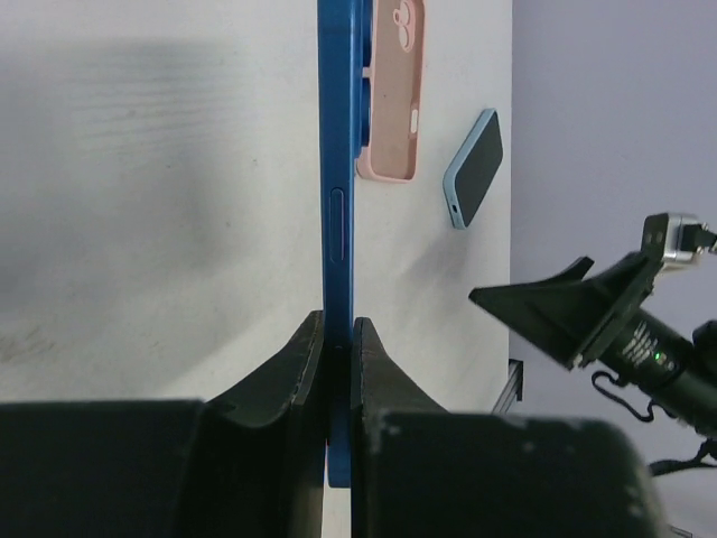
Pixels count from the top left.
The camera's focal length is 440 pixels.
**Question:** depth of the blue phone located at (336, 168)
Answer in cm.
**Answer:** Approx. 9.6 cm.

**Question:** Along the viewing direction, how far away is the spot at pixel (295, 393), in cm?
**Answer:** Approx. 8.2 cm.

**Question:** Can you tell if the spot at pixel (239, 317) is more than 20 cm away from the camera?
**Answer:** Yes.

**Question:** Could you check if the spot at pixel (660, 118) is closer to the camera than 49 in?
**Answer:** Yes.

